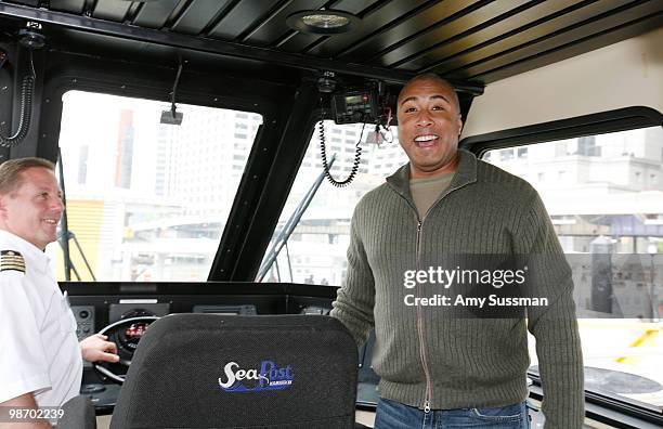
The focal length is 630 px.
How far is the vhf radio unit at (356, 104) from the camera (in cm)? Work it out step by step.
Edge pixels: (331, 106), (381, 106)
Actual span ≈ 26.3 cm
Span in pixels = 381 - 331 = 50 px
Distance = focal length × actual span / span in pixels = 630 × 26.3 / 50 = 331.4 cm
